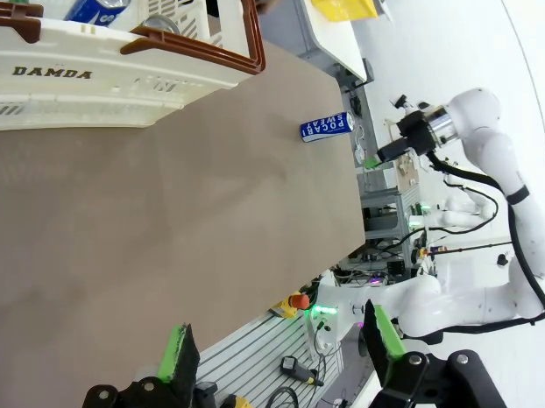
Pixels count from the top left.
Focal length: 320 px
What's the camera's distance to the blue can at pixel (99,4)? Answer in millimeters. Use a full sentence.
The distance from the camera to the blue can at pixel (99,4) is 222 millimeters.
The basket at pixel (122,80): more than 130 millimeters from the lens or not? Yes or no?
Yes.
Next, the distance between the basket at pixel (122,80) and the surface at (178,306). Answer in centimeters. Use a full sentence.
The actual distance between the basket at pixel (122,80) and the surface at (178,306) is close to 30.8 centimeters.
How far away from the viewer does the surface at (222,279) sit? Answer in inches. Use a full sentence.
Relative to the camera, the surface at (222,279) sits at a depth of 19.8 inches.
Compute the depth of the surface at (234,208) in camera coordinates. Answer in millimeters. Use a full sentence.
From the viewpoint of this photo, the surface at (234,208) is 548 millimeters away.
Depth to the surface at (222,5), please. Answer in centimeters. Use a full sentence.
From the lens, the surface at (222,5) is about 31.4 centimeters away.
